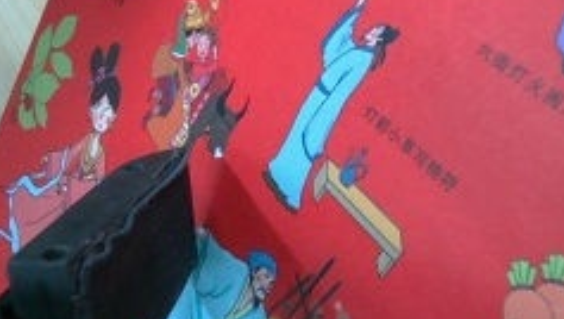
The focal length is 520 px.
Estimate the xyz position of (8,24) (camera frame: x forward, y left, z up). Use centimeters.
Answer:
(29.8, 14.5, 7.3)

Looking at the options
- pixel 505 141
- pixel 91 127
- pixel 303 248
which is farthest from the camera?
pixel 91 127

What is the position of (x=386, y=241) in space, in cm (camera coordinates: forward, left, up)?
(6.9, -1.4, -1.1)

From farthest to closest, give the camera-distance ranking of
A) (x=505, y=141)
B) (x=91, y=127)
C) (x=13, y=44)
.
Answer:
(x=13, y=44) > (x=91, y=127) > (x=505, y=141)

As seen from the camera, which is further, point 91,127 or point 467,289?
point 91,127

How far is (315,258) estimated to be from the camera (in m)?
0.08

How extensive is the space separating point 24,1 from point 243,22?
0.848 feet

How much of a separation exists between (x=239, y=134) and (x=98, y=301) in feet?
0.11

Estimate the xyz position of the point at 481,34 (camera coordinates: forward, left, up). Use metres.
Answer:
(0.061, -0.025, 0.015)

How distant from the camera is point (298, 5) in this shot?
81 mm

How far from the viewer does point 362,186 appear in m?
0.07

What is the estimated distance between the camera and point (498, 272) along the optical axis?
0.192 feet

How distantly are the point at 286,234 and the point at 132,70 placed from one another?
0.179ft

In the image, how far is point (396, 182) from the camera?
6.8 cm

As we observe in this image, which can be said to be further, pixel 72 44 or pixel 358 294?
pixel 72 44

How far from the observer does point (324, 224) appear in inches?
2.99

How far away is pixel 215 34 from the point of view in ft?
0.31

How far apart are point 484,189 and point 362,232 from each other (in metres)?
0.02

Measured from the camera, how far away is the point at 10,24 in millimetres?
298

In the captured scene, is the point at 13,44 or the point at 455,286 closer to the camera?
the point at 455,286

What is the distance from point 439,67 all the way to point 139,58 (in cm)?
6.9

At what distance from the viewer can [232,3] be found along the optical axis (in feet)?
0.30
